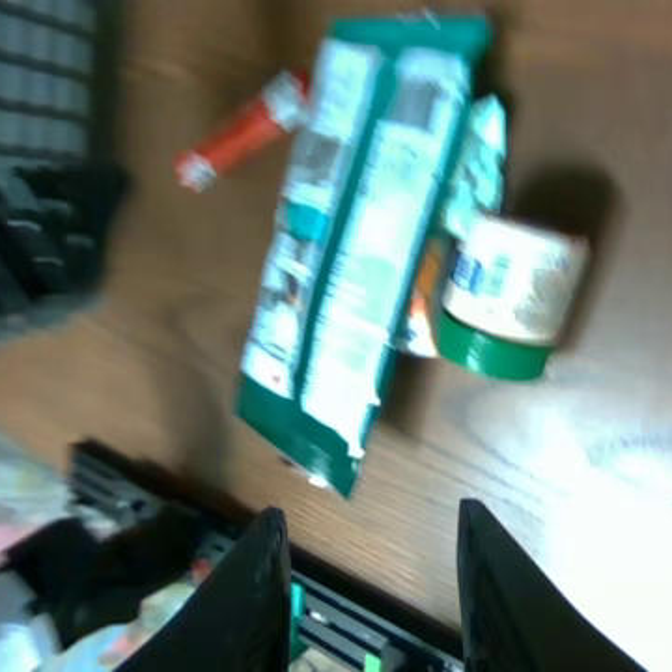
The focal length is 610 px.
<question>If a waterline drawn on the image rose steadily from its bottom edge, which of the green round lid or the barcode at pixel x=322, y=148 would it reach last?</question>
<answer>The barcode</answer>
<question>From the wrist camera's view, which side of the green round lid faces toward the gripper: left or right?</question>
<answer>Left</answer>
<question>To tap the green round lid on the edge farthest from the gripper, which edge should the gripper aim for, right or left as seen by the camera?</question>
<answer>Right</answer>
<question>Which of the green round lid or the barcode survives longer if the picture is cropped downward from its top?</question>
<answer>The green round lid</answer>
